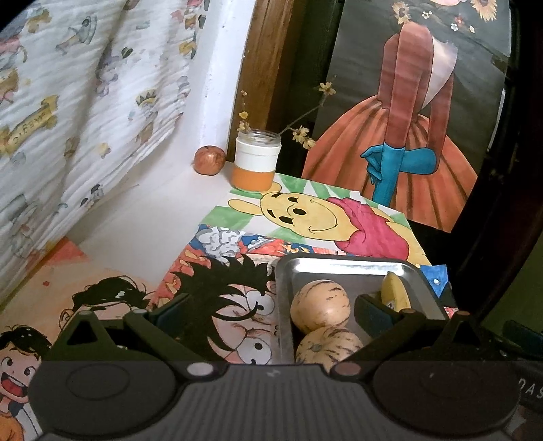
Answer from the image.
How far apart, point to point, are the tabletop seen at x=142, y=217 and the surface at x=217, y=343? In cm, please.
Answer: ~21.9 centimetres
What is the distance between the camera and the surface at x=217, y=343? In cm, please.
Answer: ~19.4 centimetres
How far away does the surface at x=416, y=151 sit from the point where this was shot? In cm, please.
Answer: ~65.0 centimetres
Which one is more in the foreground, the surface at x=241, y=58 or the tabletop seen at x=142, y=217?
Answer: the tabletop seen at x=142, y=217
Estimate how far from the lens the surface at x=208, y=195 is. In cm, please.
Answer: ~41.9 centimetres
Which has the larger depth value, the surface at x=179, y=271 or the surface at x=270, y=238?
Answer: the surface at x=270, y=238
